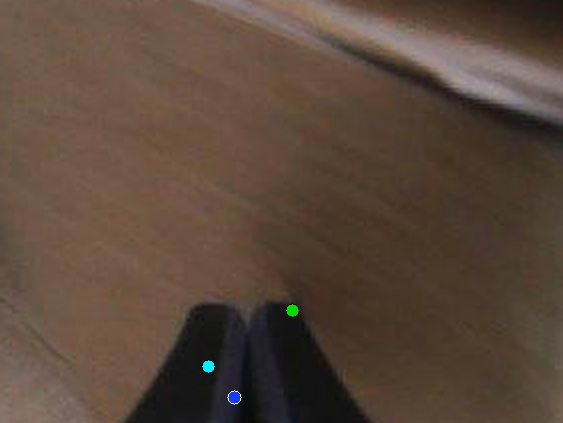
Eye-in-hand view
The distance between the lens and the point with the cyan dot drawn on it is 10.2 centimetres.
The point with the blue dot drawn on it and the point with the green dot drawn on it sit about 2.1 centimetres from each other.
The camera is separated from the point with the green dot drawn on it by 11.8 centimetres.
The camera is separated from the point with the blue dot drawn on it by 9.8 centimetres.
